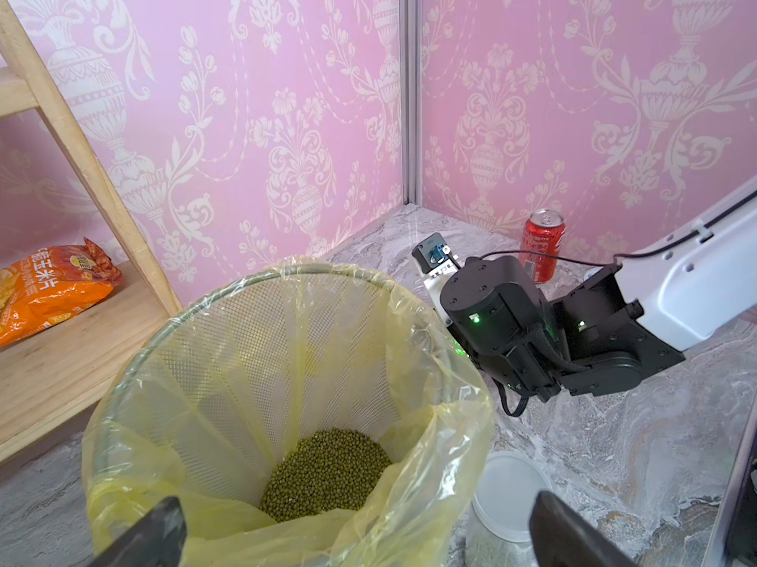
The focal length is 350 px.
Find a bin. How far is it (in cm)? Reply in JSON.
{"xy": [273, 339], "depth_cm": 35.4}
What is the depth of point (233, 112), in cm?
57.9
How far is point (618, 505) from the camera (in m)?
0.398
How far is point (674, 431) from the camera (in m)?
0.446
